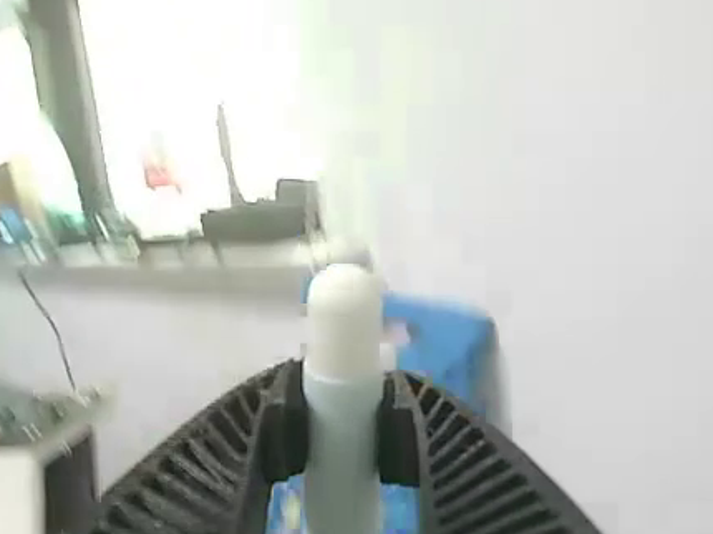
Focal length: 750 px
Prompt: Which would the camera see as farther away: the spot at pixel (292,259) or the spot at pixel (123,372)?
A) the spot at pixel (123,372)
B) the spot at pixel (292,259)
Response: A) the spot at pixel (123,372)

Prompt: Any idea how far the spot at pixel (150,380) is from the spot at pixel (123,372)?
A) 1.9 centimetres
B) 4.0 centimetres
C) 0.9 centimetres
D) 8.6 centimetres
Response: D) 8.6 centimetres

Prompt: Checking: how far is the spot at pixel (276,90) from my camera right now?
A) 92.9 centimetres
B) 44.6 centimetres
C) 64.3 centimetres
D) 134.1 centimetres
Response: A) 92.9 centimetres

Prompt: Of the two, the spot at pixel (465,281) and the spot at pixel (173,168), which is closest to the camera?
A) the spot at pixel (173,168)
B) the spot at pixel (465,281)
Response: B) the spot at pixel (465,281)

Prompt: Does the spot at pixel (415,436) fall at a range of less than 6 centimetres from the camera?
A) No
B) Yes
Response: A) No

